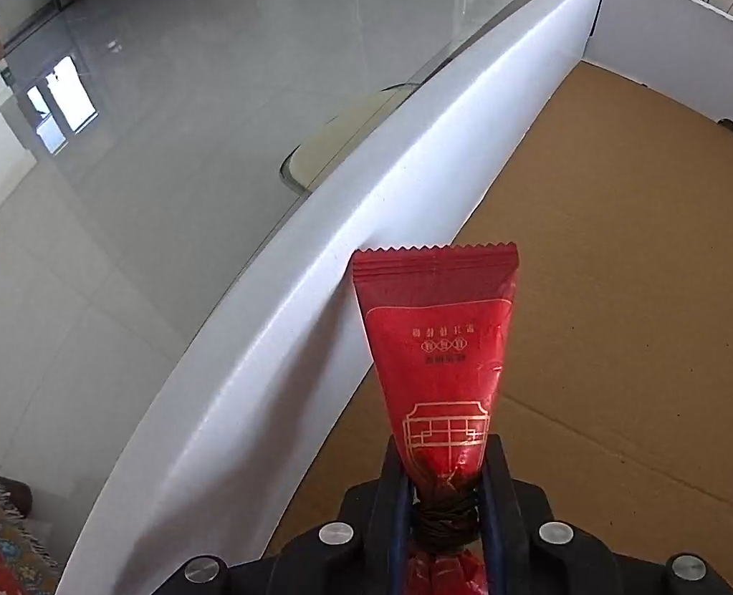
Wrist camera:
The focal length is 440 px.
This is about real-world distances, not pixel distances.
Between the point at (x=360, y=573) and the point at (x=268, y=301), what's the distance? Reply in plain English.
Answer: Approximately 2.5 in.
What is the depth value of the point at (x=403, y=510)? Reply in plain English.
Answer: I'd say 3.4 in.
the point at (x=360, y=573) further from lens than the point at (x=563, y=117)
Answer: no
